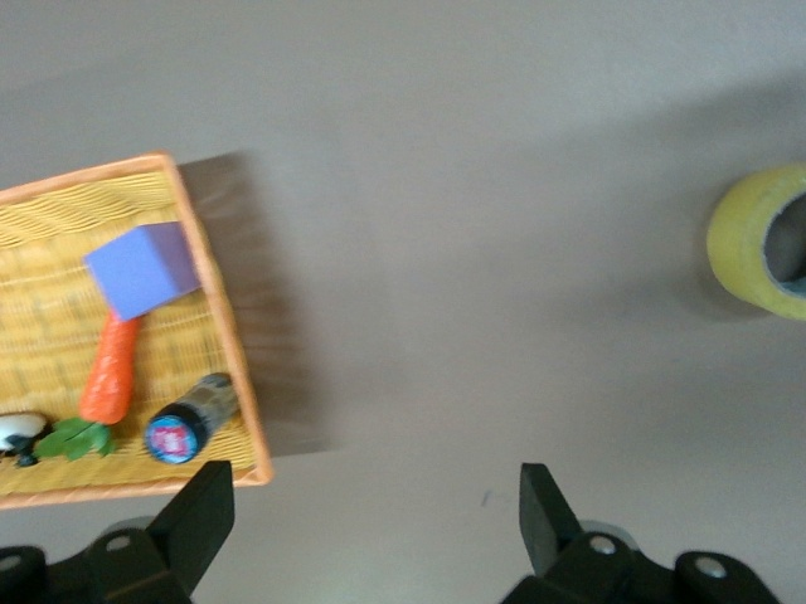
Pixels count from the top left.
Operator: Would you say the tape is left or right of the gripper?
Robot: Right.
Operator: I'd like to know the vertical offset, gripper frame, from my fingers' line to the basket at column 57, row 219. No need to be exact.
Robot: Up 12 cm.
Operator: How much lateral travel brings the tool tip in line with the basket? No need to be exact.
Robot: Left 30 cm.
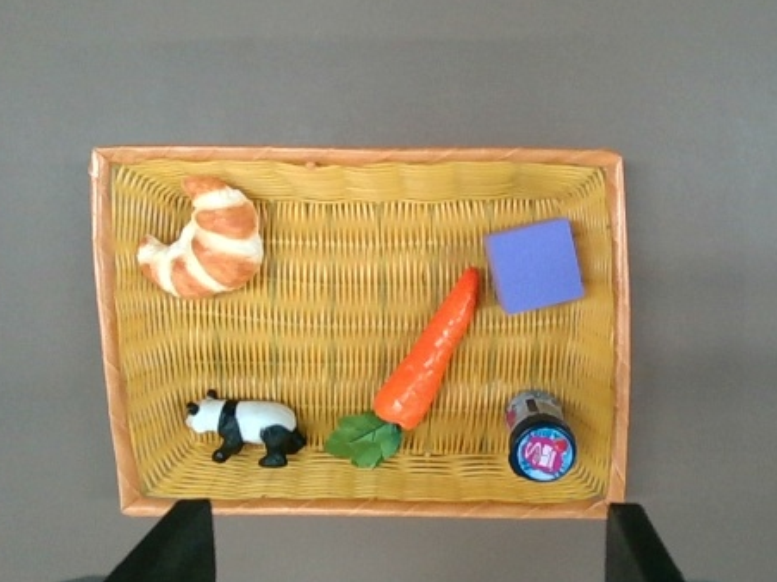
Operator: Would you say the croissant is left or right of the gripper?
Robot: Left.
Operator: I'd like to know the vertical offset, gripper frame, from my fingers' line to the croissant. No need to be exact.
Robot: Up 6 cm.
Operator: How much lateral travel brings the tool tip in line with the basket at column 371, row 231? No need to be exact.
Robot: Left 6 cm.
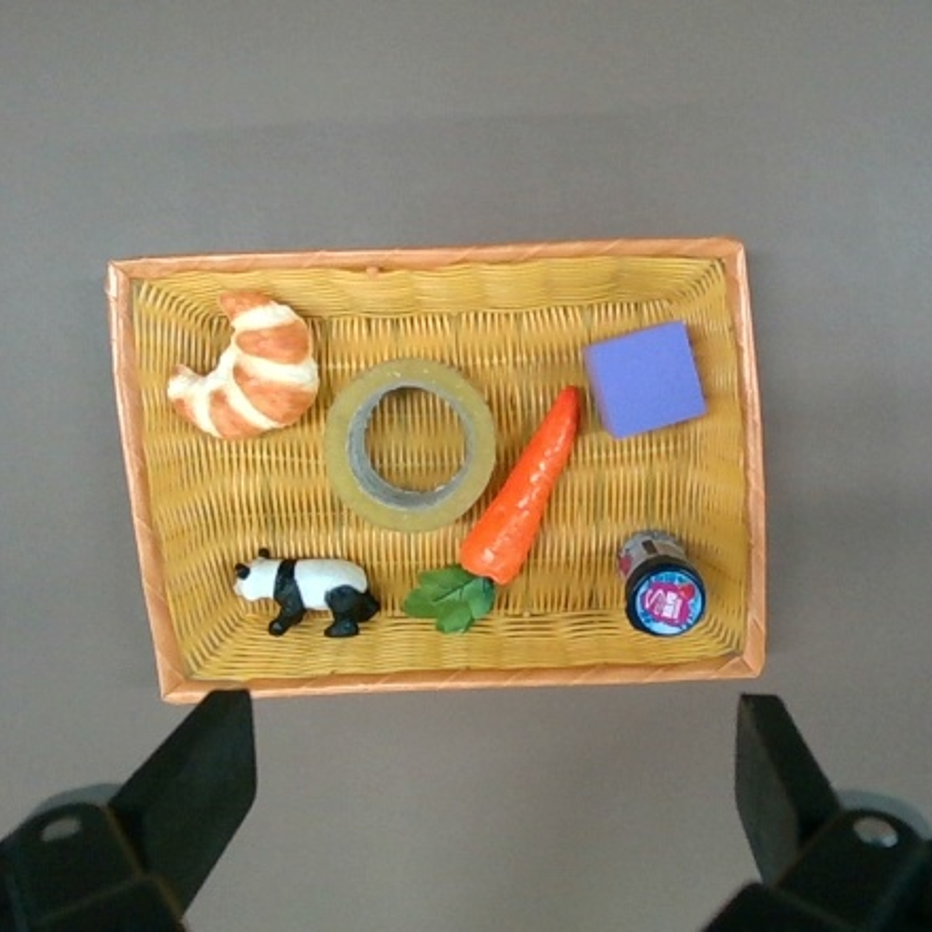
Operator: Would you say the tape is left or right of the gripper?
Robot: Left.
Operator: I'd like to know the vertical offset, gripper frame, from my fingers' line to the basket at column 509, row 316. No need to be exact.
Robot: Up 11 cm.
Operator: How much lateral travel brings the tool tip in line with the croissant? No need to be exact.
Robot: Left 17 cm.
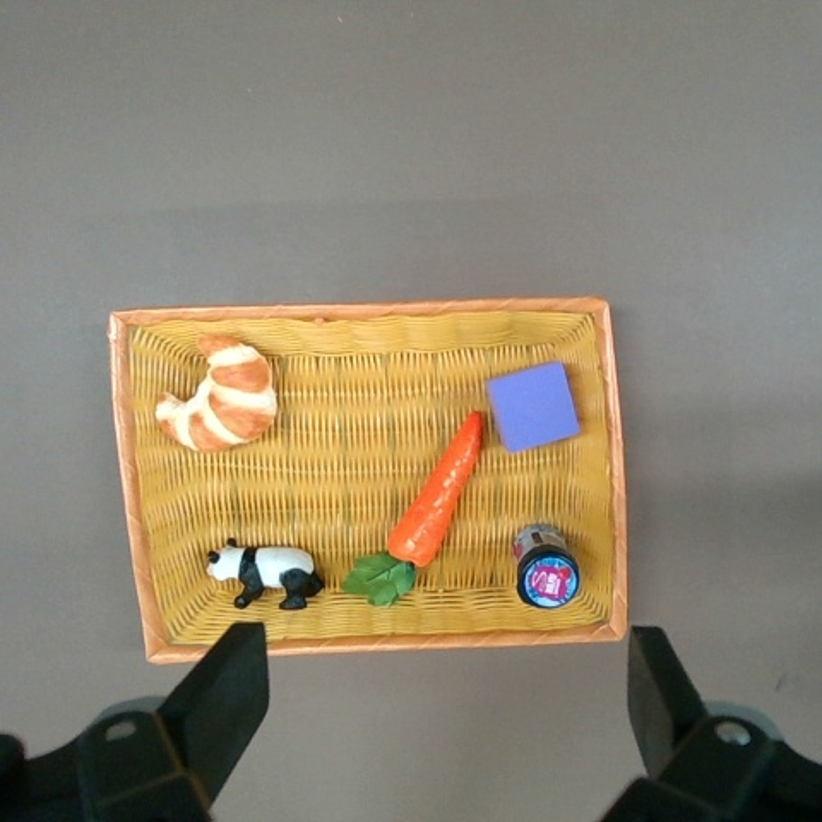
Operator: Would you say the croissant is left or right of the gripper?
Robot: Left.
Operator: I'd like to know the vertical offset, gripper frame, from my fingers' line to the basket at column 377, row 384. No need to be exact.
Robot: Up 5 cm.
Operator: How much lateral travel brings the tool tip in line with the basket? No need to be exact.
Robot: Left 9 cm.
